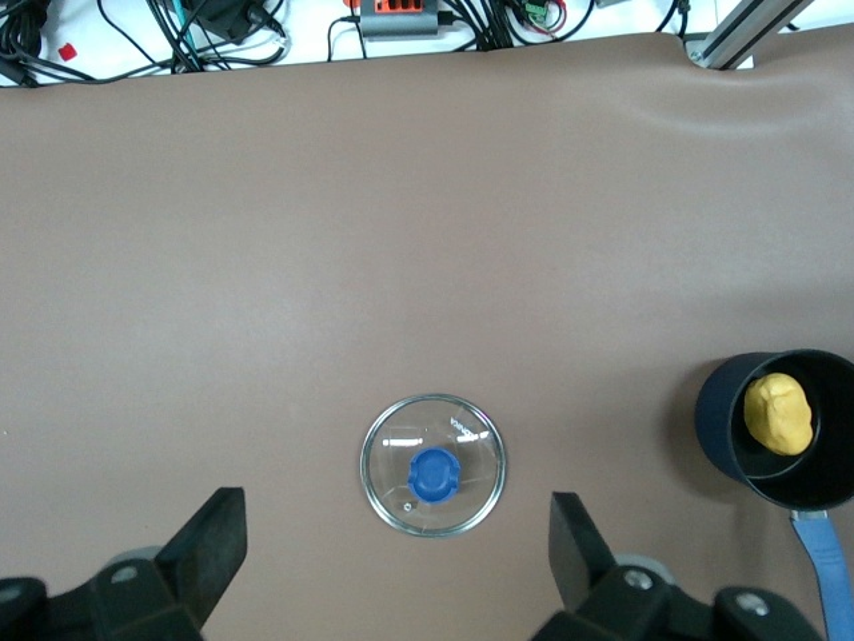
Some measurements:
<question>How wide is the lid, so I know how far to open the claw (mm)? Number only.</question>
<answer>173</answer>
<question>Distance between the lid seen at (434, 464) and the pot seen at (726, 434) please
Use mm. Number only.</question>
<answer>316</answer>
